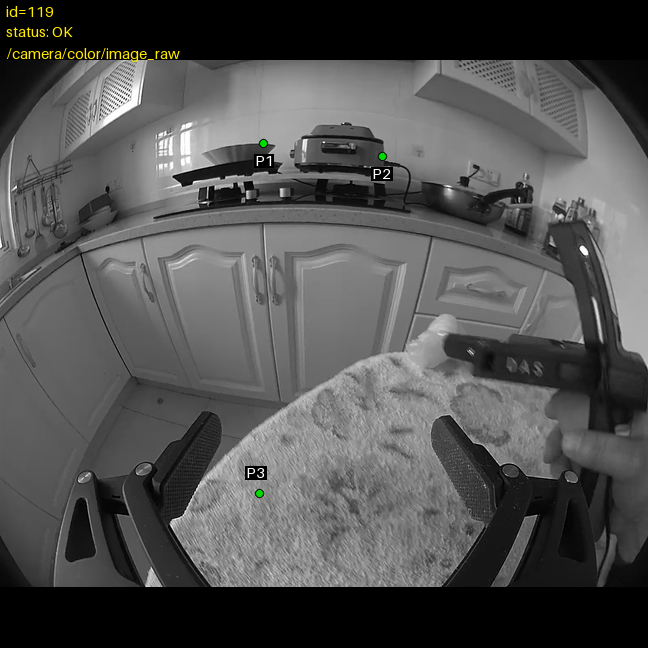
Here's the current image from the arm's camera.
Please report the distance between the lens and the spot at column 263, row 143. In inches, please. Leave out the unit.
32.0
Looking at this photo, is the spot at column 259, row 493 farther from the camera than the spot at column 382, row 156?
nope
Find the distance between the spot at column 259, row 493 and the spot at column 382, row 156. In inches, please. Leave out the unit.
29.1
